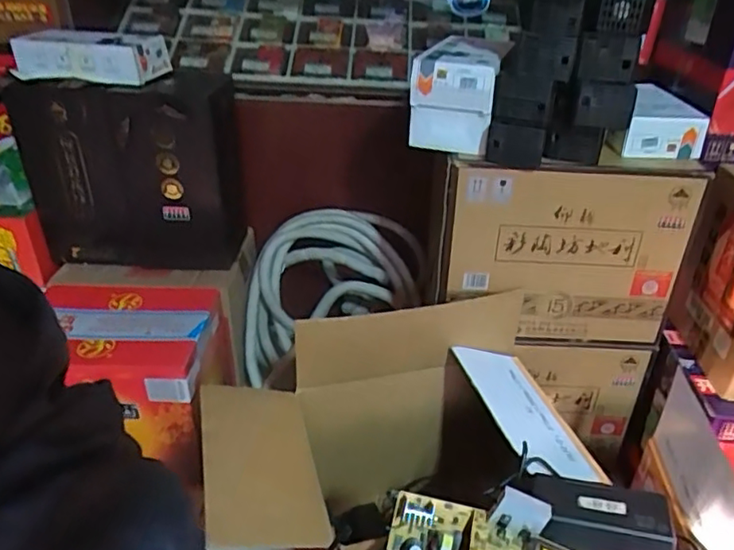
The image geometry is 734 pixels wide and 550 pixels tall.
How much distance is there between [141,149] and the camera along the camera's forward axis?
41.91 inches

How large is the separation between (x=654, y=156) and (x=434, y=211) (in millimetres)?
478

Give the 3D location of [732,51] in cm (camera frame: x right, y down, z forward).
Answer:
(53.6, -32.8, 83.0)

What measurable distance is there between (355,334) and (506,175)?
31.9 cm

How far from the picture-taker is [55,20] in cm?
114.4

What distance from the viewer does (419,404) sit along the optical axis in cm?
99.7

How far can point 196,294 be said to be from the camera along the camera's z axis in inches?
44.64

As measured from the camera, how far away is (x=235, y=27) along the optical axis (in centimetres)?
121.7

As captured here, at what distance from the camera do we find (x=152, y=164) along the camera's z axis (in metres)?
1.080

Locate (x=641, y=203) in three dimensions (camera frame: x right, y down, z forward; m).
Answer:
(0.405, -0.105, 0.844)

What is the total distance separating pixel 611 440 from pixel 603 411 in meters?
0.069

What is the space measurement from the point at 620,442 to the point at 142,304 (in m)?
0.915

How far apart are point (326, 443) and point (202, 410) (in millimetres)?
238

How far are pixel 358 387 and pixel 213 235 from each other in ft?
1.447

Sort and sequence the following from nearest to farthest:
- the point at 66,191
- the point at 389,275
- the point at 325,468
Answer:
the point at 325,468 → the point at 66,191 → the point at 389,275

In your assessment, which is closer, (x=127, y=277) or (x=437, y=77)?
(x=437, y=77)

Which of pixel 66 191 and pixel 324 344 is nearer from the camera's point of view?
pixel 324 344

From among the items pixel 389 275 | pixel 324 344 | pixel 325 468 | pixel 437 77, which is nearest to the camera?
pixel 437 77

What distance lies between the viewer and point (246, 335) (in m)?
1.285

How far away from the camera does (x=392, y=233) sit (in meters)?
1.292

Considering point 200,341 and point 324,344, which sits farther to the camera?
point 200,341

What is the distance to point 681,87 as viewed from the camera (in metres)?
0.908

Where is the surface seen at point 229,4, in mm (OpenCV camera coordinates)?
(-288, -570, 1258)
